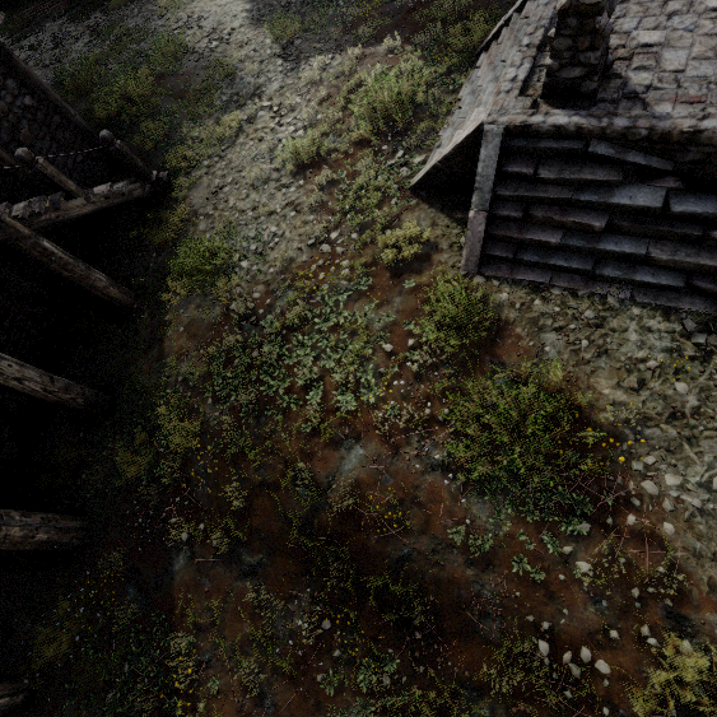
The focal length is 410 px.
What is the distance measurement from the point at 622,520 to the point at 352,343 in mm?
4514

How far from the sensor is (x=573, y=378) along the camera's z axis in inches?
228

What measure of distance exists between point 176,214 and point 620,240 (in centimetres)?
946

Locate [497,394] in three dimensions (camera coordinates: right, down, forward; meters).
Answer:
(1.88, 0.47, 5.53)

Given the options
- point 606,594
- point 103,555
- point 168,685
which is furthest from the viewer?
point 103,555

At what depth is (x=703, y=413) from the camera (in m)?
5.14

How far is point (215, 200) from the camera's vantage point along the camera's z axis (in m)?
9.92

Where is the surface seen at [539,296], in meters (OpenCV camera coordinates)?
(2.84, -0.99, 6.36)

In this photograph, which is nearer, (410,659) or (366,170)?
(410,659)

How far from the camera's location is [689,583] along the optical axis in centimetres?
461

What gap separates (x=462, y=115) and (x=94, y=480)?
32.7ft

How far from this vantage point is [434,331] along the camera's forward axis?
6.60 m

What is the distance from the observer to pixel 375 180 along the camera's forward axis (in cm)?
846

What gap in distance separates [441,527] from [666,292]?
4617mm

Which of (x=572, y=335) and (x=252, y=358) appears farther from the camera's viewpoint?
(x=252, y=358)

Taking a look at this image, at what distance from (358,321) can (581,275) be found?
365 centimetres

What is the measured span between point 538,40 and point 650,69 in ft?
5.72

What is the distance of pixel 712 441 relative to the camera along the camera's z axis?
501 cm

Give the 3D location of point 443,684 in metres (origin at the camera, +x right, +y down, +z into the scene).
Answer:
(1.12, 4.28, 5.52)

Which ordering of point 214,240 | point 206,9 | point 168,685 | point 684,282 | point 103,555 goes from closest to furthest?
point 684,282 → point 168,685 → point 103,555 → point 214,240 → point 206,9

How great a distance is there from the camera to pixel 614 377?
221 inches

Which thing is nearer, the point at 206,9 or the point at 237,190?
the point at 237,190

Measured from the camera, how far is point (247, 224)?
30.2 ft
